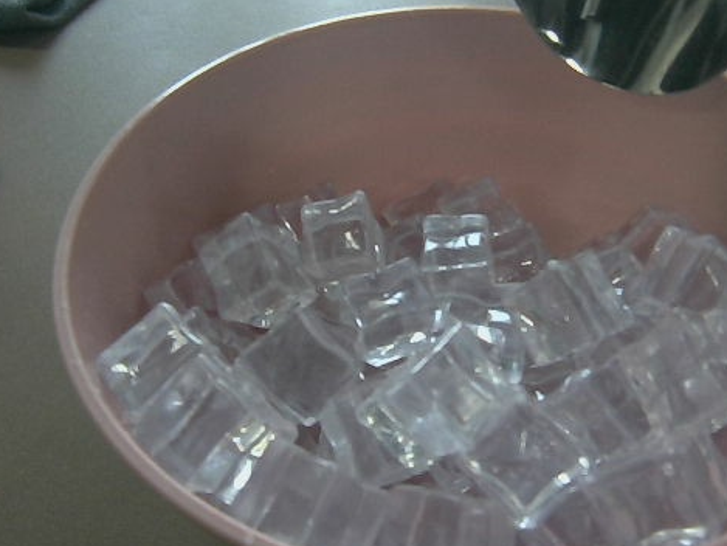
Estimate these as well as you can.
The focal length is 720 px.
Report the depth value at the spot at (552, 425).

Around 16.0cm

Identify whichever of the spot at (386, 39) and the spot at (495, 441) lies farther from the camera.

The spot at (386, 39)

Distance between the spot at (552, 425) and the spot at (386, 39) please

Around 14.9cm

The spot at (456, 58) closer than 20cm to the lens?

No

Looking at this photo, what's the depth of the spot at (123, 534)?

Around 23.0cm

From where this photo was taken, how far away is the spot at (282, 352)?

Around 17.5cm

